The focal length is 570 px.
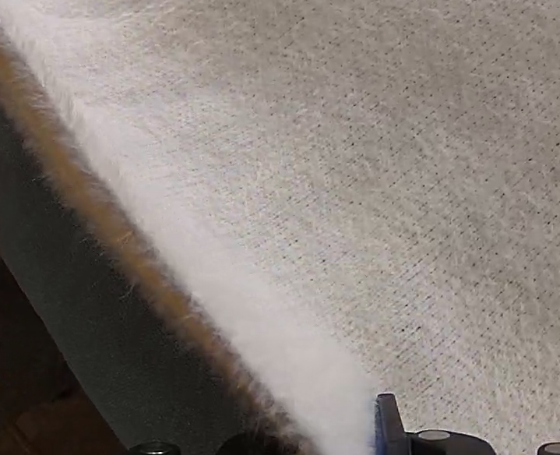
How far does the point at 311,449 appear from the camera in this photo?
0.09m

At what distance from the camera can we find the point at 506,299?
0.583ft

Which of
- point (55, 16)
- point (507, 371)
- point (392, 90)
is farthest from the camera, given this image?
point (55, 16)

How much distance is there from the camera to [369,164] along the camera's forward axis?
195 mm

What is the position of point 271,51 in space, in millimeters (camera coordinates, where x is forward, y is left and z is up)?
(210, 4, 65)

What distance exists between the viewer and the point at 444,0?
198 mm

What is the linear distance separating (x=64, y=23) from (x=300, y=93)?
11.5 cm

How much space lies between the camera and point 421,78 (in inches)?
7.71

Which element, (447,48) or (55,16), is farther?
(55,16)

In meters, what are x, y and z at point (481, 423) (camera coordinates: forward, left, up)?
(0.173, -0.065, -0.064)

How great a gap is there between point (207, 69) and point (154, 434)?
13.9cm

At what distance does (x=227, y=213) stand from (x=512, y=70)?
113 mm

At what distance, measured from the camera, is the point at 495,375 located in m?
0.17

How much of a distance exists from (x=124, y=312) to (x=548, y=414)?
0.16 metres

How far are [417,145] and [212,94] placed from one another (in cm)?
7.8

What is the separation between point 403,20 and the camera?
200 mm

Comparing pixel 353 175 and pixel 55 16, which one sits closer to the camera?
pixel 353 175

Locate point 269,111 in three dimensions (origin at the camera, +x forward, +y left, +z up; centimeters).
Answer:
(20.7, 0.4, 4.2)

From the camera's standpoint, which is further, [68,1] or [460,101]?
[68,1]

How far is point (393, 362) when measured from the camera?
0.601 feet

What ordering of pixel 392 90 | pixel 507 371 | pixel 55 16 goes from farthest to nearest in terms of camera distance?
pixel 55 16 > pixel 392 90 > pixel 507 371

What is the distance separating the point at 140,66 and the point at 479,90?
0.13 meters

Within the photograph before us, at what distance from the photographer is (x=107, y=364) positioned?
21.8cm
